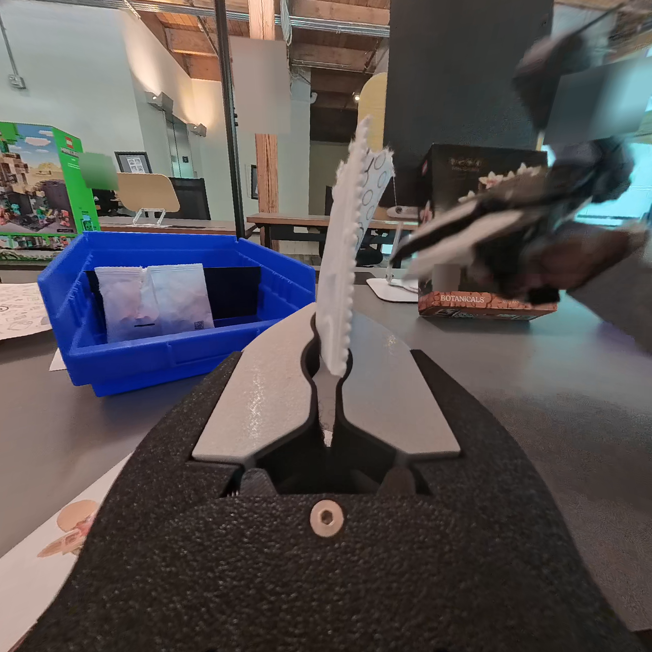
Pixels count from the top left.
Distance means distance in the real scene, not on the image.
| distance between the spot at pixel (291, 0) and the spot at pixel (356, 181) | 231.1 inches |
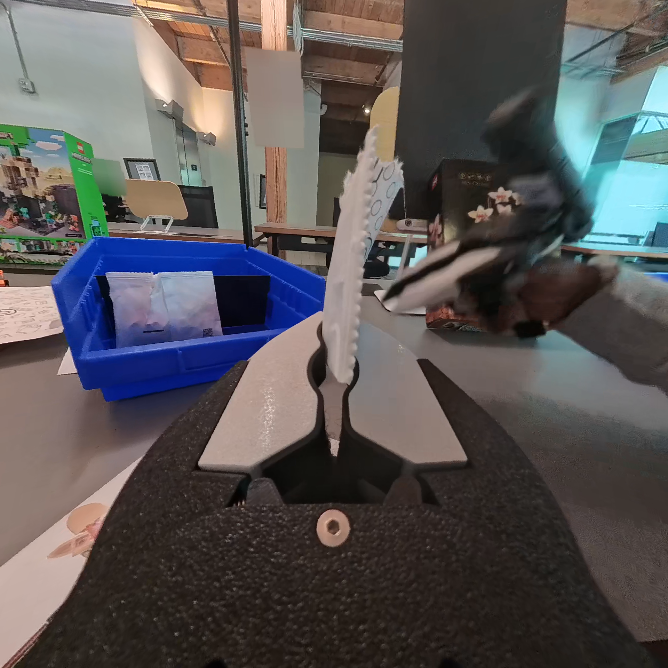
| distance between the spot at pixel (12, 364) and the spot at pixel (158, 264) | 8.5 inches |
